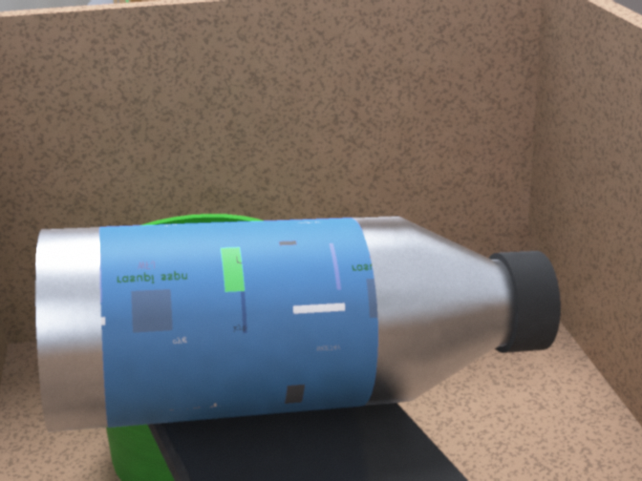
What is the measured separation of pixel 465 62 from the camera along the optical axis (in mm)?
476

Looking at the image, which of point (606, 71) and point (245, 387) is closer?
point (245, 387)

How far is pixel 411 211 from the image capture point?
508 millimetres

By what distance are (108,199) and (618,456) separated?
266 mm

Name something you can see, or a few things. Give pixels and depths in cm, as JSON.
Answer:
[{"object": "bottle", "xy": [270, 317], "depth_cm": 24.4}]

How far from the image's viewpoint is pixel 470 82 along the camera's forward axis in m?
0.48

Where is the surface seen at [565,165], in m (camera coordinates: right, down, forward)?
(0.119, -0.037, 0.465)

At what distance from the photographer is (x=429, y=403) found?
1.438 feet

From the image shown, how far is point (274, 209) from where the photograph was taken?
49.3cm

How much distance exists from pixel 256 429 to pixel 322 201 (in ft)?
0.79

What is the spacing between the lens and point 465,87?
48.2 cm

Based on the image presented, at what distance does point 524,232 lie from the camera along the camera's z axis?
20.73 inches

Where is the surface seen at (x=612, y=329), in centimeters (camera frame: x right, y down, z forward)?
(13.3, 4.1, 43.3)

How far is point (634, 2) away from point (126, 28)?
2.725ft

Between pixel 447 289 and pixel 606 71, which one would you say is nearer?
pixel 447 289

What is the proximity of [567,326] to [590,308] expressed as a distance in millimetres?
35

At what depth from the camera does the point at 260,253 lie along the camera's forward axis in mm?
251
